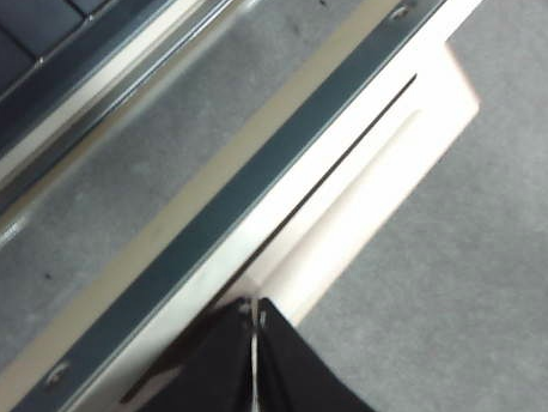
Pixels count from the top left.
The point at (347, 195) or the point at (98, 2), farther from camera? Answer: The point at (98, 2)
Tell me the distance between the camera and the point at (74, 164). Answer: 28.2 centimeters
Is the separation between the point at (388, 77) and the camera under 8 centimeters? (Y/N) Answer: N
Camera-to-point at (166, 126) range? Answer: 29.5 centimeters
How far away from the viewer does the point at (102, 325) sit? Answer: 10.7 centimeters
